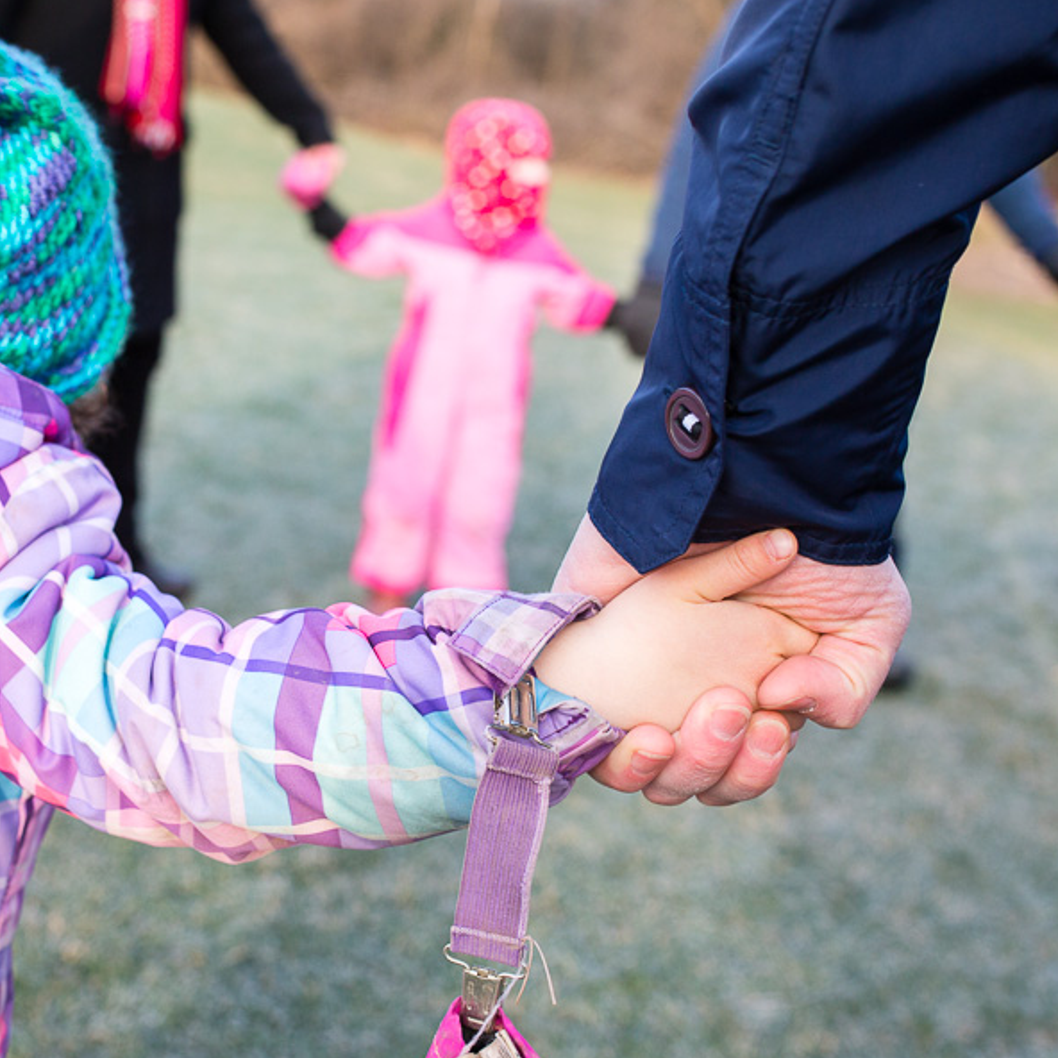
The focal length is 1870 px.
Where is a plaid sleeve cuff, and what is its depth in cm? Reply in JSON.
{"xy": [512, 662], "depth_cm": 79.2}
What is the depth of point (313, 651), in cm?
82.4
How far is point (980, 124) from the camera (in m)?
0.737
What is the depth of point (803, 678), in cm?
83.6
